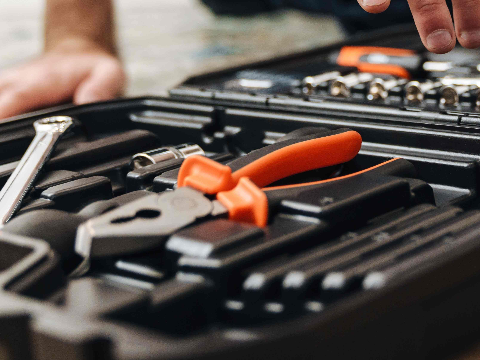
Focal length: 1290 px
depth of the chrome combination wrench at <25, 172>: 660 millimetres
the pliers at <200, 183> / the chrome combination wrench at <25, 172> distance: 122 millimetres
